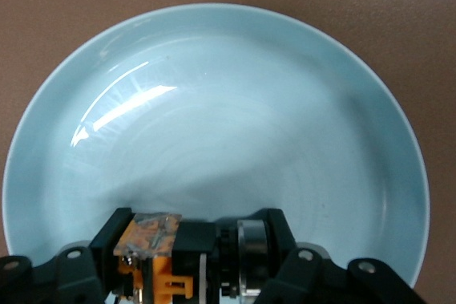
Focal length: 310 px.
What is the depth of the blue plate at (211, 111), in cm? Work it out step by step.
Actual size ≈ 16.9 cm
Edge pixels: (19, 126), (419, 150)
Size in the image = √((419 - 19)² + (150 - 126)²) = 401 px
Distance = focal length × actual size / size in the image = 310 × 16.9 / 401 = 13.1 cm
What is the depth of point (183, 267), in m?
0.120
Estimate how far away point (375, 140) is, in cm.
13.7
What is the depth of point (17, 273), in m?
0.099
